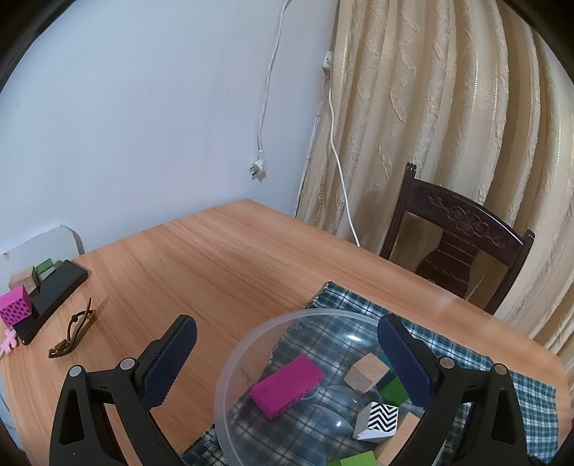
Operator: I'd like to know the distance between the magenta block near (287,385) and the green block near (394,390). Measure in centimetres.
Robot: around 11.1 cm
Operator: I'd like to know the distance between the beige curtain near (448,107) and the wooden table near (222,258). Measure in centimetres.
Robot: around 73.8 cm
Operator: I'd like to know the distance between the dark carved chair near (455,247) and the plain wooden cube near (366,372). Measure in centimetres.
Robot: around 42.4 cm
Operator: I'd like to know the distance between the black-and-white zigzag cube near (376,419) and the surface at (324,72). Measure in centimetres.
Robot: around 91.9 cm
